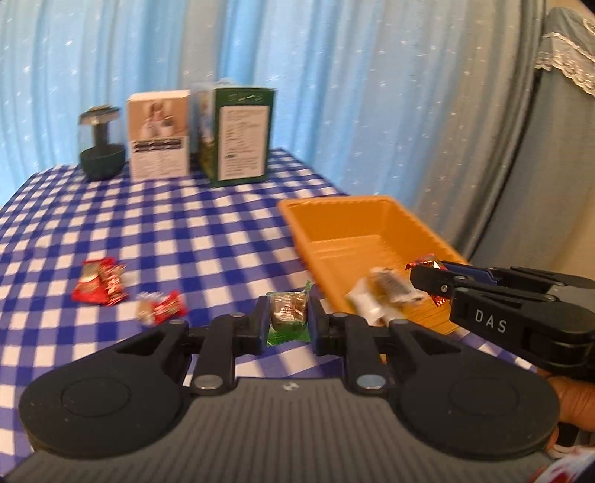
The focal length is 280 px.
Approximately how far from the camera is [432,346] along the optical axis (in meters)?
0.08

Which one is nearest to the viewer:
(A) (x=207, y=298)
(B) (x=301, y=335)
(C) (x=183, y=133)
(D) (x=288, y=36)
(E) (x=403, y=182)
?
(B) (x=301, y=335)

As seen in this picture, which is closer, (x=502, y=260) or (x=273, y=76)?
(x=273, y=76)

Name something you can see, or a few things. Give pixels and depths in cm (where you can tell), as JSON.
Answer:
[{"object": "red packet", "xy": [428, 262]}, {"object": "white box", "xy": [158, 136], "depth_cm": 50.6}, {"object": "orange bin", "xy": [335, 216], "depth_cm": 42.9}, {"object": "green box", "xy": [238, 136], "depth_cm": 50.5}, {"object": "green wrapper", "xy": [288, 316], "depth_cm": 13.5}, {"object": "dark round jar", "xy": [101, 149], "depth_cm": 51.2}]

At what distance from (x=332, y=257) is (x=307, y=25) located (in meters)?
0.66

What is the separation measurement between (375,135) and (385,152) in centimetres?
7.3

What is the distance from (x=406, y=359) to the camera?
0.07 m

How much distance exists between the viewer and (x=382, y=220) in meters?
0.46

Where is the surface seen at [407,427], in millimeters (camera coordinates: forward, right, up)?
(43, 24, -40)

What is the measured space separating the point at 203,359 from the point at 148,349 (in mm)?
24

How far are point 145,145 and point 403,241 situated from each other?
530mm

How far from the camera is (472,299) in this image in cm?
11.5

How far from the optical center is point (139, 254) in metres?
0.35

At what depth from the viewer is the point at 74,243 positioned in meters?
0.34

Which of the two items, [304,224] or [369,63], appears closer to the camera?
[304,224]

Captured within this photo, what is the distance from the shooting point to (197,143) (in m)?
0.59

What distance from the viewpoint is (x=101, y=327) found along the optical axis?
0.24 meters

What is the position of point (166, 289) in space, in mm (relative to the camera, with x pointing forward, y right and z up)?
(310, -150, -67)
